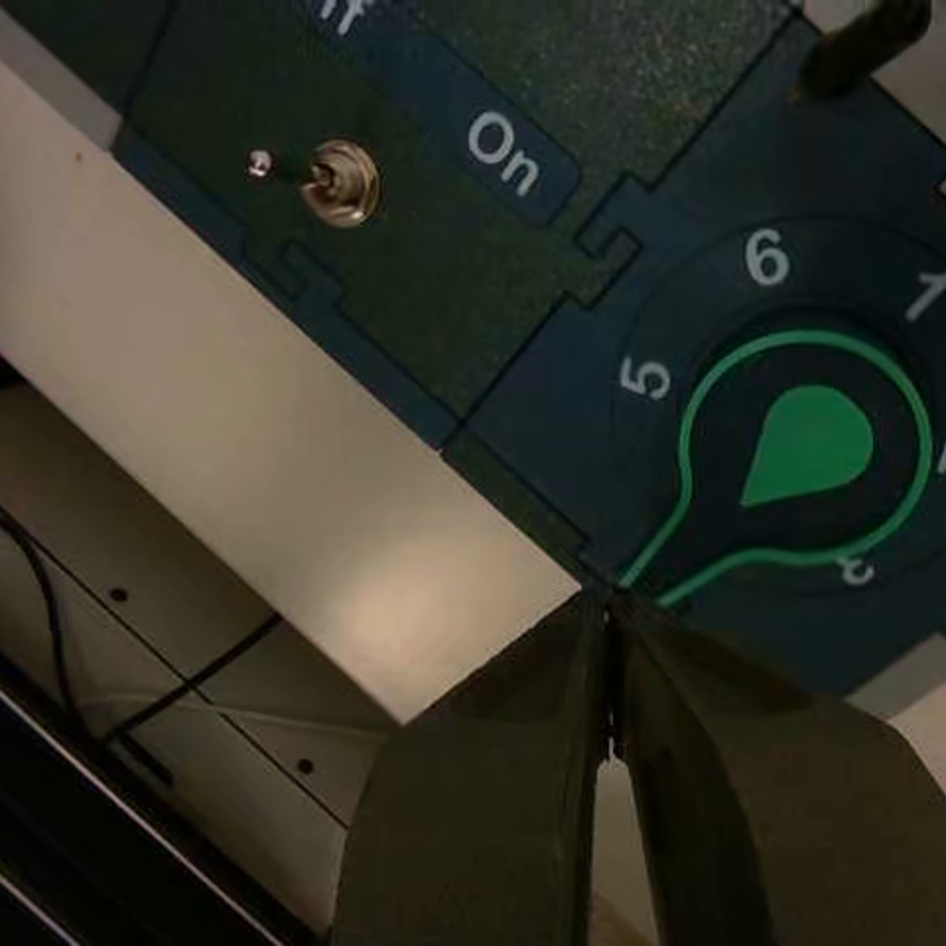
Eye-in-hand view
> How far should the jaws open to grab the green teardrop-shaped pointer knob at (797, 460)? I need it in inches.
Looks like 0.8 inches.
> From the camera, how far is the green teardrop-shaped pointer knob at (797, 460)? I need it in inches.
I'd say 5.6 inches.
